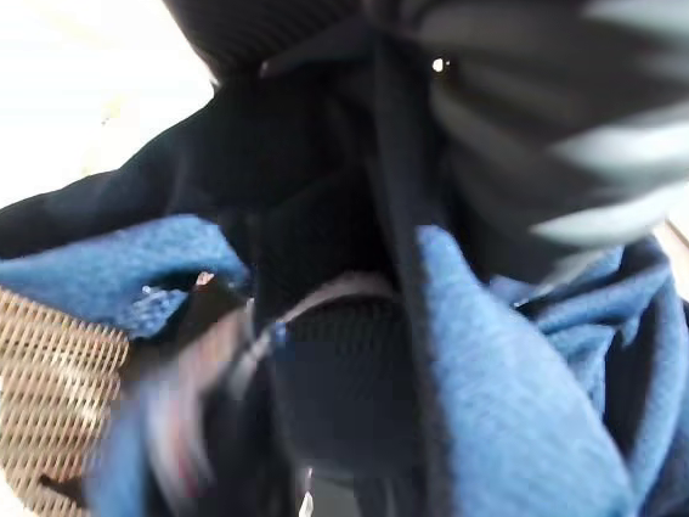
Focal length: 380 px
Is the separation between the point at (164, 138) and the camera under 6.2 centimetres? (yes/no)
No.
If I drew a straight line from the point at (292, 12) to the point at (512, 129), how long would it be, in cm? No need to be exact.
4 centimetres.
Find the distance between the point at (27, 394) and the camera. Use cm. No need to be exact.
28 centimetres.
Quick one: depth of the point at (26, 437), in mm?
270 millimetres.
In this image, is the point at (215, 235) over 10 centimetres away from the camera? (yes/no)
No.
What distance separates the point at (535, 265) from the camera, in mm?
68 millimetres.
